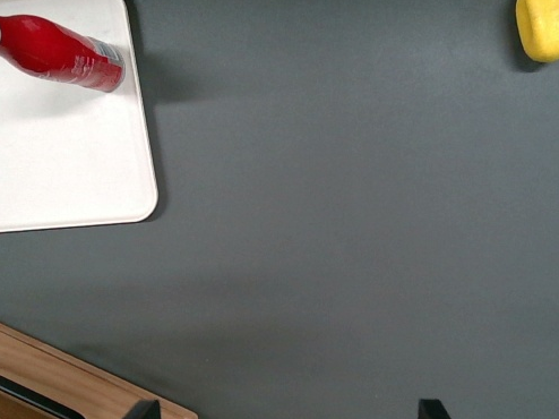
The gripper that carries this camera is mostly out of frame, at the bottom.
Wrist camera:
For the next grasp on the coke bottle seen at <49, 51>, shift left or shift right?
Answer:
left
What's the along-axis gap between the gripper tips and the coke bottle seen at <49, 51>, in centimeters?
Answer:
25.3
